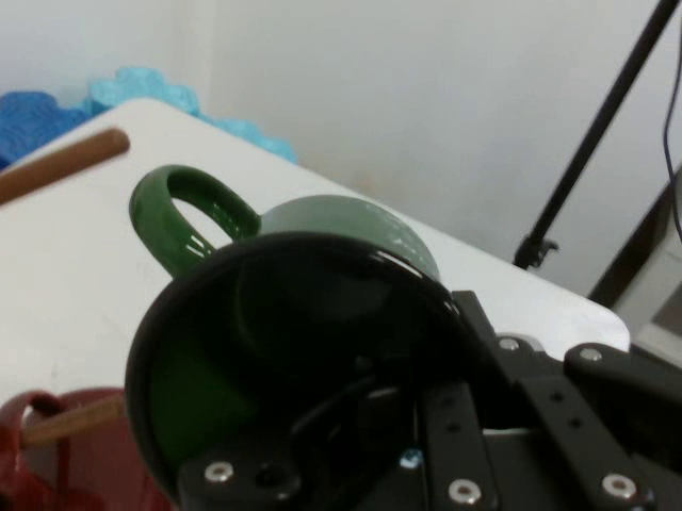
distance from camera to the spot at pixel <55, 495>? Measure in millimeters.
It's roughly 292 mm from the lens.
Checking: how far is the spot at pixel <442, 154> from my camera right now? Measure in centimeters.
The camera is 105.6 cm from the spot at pixel <442, 154>.
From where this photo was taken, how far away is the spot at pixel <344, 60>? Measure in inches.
Estimated at 40.2 in.
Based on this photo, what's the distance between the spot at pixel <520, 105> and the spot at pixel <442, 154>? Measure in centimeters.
approx 14.8 cm
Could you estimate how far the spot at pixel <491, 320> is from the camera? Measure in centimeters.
It's about 62.0 cm away.
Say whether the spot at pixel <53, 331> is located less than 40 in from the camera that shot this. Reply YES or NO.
YES
